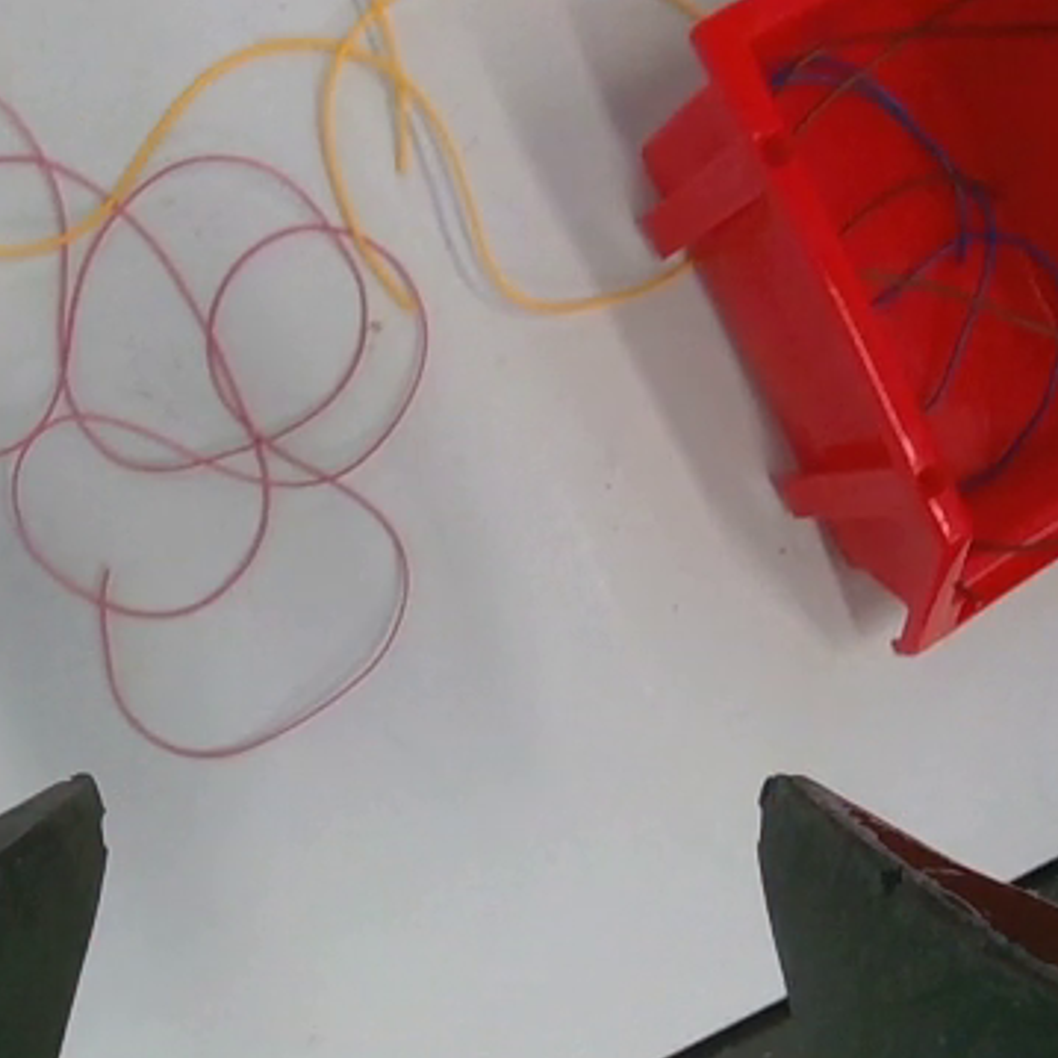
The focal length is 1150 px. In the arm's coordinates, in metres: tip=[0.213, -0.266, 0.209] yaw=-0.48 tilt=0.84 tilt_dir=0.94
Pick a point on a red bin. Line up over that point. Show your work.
Red bin: at (761, 166)
Where the gripper would land: (328, 684)
Offset right in the image: about 0.100 m
Offset up in the image: about 0.129 m
Image right, in the arm's axes = (cos(yaw), sin(yaw)) = (cos(-0.48), sin(-0.48)) = (0.887, -0.462)
Image up, in the arm's axes = (-sin(yaw), cos(yaw)) = (0.462, 0.887)
Move = offset right * image right + offset up * image up = 0.100 * (0.887, -0.462) + 0.129 * (0.462, 0.887) = (0.148, 0.068) m
Goal = tip + move = (0.213, -0.266) + (0.148, 0.068) = (0.361, -0.198) m
Distance to move = sqrt(0.148^2 + 0.068^2) = 0.163 m
Lined up already (within 0.02 m)? 0.163 >= 0.02, so no
